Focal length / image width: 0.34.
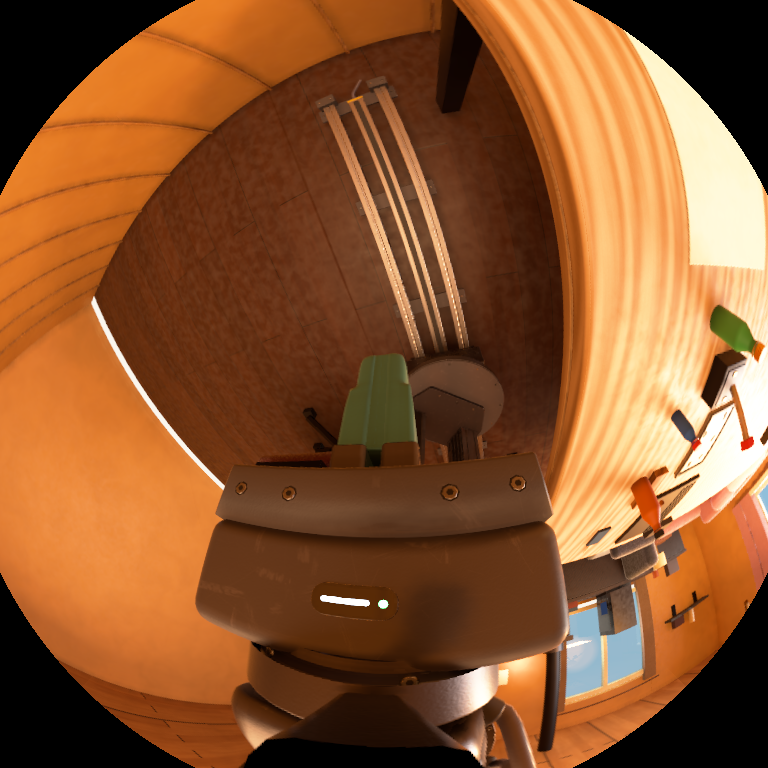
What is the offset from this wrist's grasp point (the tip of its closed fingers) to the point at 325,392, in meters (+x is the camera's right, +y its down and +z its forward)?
(-0.318, 0.046, 1.234)

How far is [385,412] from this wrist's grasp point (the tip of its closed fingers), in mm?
42

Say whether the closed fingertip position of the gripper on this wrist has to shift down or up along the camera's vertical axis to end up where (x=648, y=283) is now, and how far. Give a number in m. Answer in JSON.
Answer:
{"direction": "up", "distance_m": 0.135}

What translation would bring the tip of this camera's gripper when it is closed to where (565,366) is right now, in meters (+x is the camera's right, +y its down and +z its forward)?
(0.303, -0.029, 0.227)

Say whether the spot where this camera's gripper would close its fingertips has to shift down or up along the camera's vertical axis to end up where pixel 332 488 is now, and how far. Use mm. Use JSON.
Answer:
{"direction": "down", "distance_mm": 28}

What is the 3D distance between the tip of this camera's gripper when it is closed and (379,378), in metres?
0.03

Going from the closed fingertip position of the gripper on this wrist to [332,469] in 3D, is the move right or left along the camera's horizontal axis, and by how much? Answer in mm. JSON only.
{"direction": "left", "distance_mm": 17}

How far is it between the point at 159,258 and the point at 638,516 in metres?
2.66

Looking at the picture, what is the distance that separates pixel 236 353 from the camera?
1.30 meters

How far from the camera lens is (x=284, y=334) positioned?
46.80 inches

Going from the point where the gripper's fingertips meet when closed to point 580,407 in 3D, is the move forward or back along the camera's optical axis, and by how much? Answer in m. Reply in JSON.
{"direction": "forward", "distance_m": 0.196}

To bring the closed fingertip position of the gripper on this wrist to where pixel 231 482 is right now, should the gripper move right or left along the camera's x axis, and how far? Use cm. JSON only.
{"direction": "left", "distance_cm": 5.1}

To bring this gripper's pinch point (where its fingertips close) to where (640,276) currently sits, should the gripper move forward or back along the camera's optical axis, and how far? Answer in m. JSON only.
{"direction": "forward", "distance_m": 0.063}

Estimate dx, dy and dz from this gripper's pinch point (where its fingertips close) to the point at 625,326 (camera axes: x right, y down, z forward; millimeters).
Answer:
(331, -79, 107)

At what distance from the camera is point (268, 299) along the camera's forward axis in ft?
3.57

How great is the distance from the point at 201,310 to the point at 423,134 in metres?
1.38

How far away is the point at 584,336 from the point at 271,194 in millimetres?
1157

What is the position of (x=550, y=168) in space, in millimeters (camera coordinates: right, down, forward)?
(207, -267, 191)

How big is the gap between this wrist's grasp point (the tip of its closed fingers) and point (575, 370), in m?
0.35

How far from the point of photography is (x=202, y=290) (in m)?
1.09
